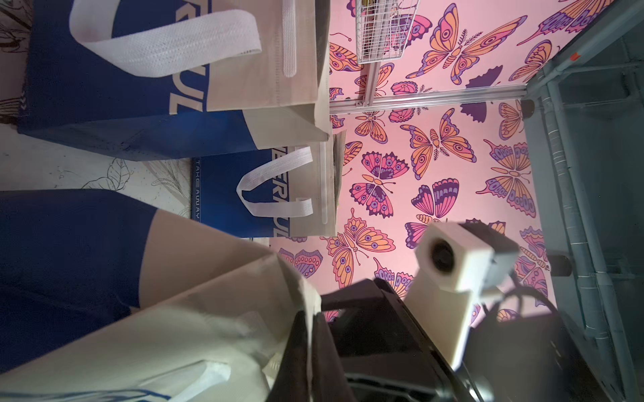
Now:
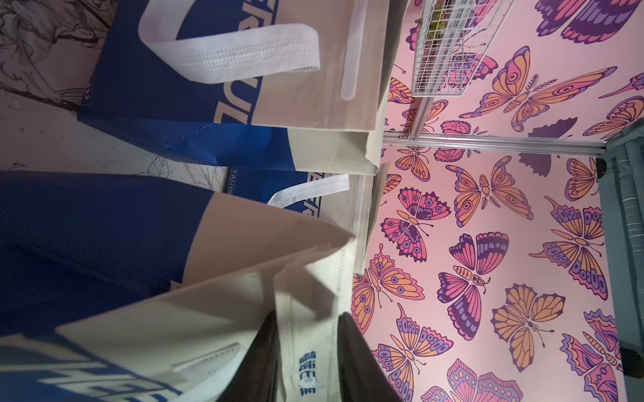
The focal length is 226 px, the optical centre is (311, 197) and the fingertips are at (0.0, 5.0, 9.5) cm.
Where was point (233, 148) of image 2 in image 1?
[193, 137]
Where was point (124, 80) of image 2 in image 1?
[63, 84]
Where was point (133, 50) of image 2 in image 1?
[66, 51]
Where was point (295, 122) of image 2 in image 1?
[247, 102]
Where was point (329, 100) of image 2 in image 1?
[275, 78]
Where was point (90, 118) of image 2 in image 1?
[33, 128]
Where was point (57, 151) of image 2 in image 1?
[4, 169]
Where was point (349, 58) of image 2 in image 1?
[286, 37]
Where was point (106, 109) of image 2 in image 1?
[48, 117]
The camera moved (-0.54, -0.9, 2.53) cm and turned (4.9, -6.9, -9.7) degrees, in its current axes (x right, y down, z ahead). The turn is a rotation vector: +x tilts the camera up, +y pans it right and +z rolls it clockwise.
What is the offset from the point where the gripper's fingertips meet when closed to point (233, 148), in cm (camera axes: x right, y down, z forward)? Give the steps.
Match in image 1: (193, 137)
Lens distortion: small
Without the rotation = (193, 137) rotated by (-4.9, 6.9, 9.7) degrees = (237, 144)
Parallax in x = 237 - 233 = 4 px, too small to triangulate
Depth by eye ≈ 25.4 cm
Right of the camera ≈ -8.7 cm
Down from the camera ≈ -5.2 cm
From the fingertips = (right, down, depth) - fingertips = (-8.7, -5.2, 25.4) - (0.0, 5.0, 9.5) = (-8.7, -10.2, 15.9) cm
Would the fingertips close on that exact spot? no
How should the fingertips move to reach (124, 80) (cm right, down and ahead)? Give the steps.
Match in image 1: (63, 84)
Lens distortion: small, but non-square pixels can throw off triangulation
Depth by eye ≈ 19.9 cm
Right of the camera ≈ -16.5 cm
Down from the camera ≈ -9.7 cm
From the fingertips = (right, down, depth) - fingertips = (-16.5, -9.7, 19.9) - (0.0, 5.0, 9.5) = (-16.5, -14.7, 10.4) cm
Would the fingertips close on that exact spot? no
